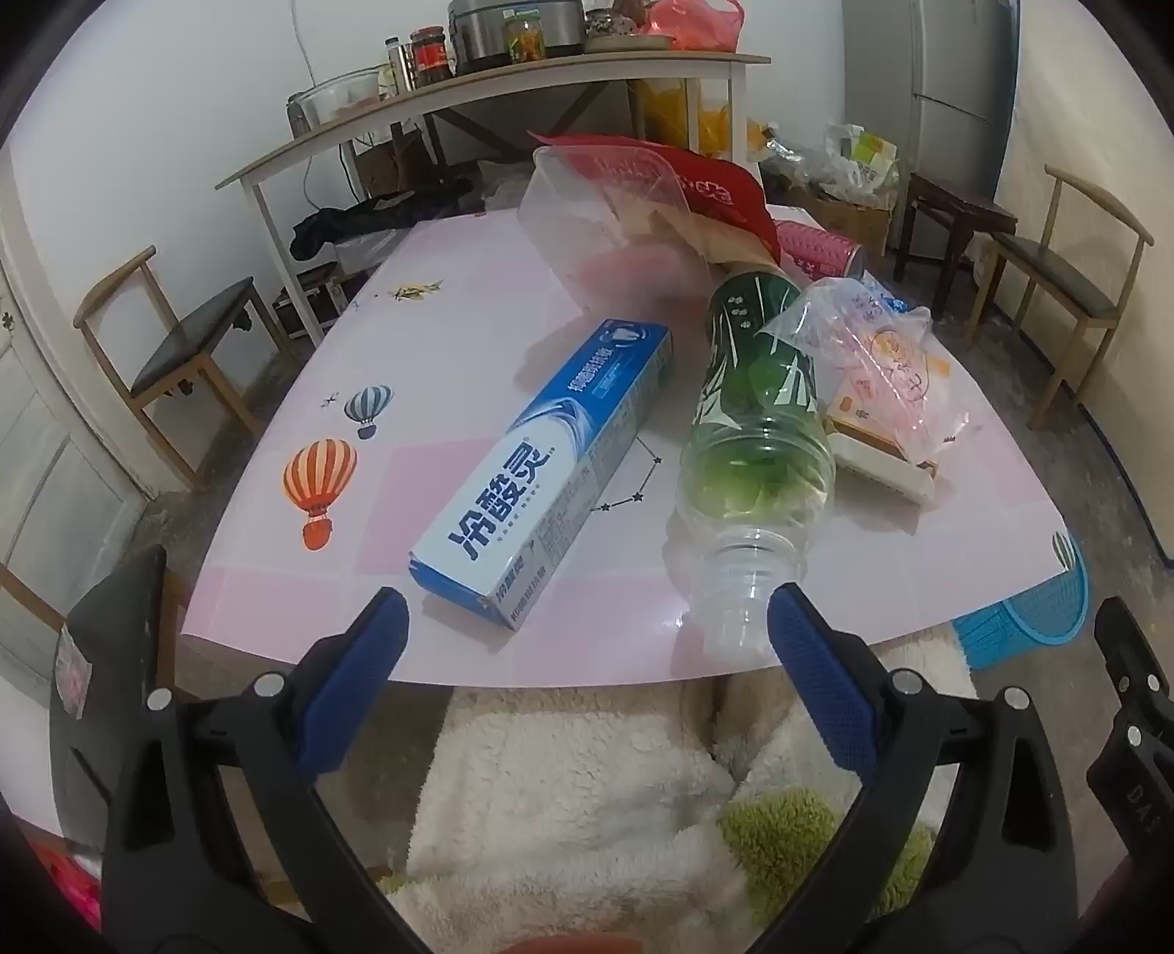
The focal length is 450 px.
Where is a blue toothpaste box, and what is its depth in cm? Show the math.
Location: (546, 472)
Endpoints: (505, 433), (601, 493)
Span in pixels = √((601 − 505)² + (493 − 433)²) = 113 px
True span ≈ 5.7 cm
Depth = focal length × true span ÷ span in pixels = 450 × 5.7 ÷ 113 = 22.7 cm
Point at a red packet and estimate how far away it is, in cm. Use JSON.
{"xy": [704, 183], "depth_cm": 20.1}
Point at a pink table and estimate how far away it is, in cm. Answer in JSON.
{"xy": [455, 351], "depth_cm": 39.9}
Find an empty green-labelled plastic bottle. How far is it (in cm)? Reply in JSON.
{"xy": [756, 440], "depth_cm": 18.4}
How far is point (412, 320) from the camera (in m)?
0.456
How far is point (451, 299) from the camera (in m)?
0.477
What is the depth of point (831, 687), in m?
0.072
